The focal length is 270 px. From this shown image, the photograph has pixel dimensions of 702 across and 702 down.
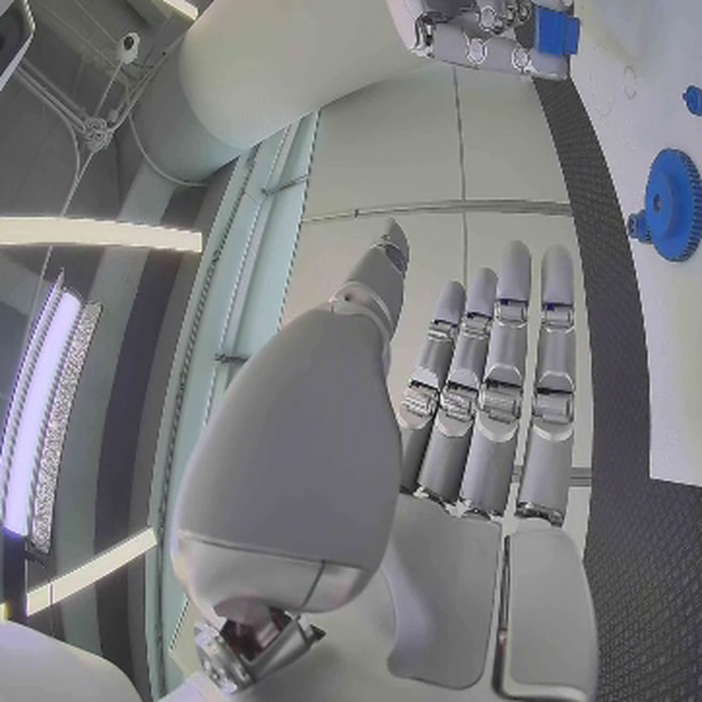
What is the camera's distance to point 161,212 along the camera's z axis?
1805mm

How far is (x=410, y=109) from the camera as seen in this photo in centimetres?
137.3

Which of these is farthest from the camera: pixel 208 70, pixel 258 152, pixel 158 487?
pixel 258 152

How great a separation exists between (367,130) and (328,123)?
378mm

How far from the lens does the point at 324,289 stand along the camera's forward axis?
1.35m

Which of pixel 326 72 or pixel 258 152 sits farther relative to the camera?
pixel 258 152

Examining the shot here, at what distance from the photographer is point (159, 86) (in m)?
1.14

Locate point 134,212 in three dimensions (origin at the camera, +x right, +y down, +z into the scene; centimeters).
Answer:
(-172.6, -85.9, 159.0)

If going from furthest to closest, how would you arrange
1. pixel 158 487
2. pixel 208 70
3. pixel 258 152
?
pixel 258 152 → pixel 158 487 → pixel 208 70

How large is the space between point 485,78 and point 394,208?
3.212ft

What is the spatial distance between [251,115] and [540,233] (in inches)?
70.71

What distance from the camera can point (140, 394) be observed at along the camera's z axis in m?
1.64

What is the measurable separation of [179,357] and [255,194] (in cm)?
113.3

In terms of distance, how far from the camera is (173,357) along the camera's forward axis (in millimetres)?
1522

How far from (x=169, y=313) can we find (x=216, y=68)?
1.35m

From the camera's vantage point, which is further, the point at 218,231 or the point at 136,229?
the point at 218,231

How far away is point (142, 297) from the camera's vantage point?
1798mm

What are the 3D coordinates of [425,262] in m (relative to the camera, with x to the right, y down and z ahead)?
(0.341, -0.324, 1.155)

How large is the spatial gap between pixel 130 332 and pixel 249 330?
1161 millimetres

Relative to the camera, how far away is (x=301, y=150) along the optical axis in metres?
1.84

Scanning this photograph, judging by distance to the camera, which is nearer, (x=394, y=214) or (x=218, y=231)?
(x=394, y=214)

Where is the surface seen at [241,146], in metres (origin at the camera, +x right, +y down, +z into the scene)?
(-0.814, -1.189, 1.626)

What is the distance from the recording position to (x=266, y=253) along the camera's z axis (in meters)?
1.76
